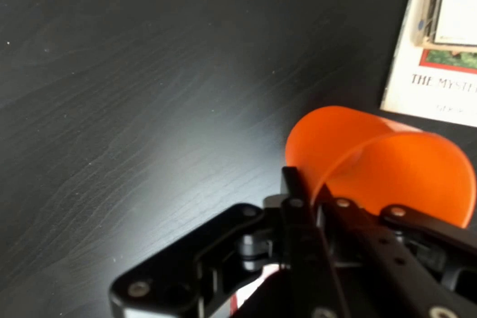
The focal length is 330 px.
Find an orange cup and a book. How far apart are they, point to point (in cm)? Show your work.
Orange cup: pixel (383, 163), depth ≈ 21.3 cm
Book: pixel (458, 87), depth ≈ 20.7 cm
Gap in the image plane ≈ 6.4 cm
Depth gap = 21.3 - 20.7 = 0.6 cm
Distance = √(gap in the image plane² + depth gap²) = √(6.4² + 0.6²) = 6.4 cm
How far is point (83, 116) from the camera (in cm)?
25.2
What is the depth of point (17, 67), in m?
0.25
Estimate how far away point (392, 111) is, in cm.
21.9
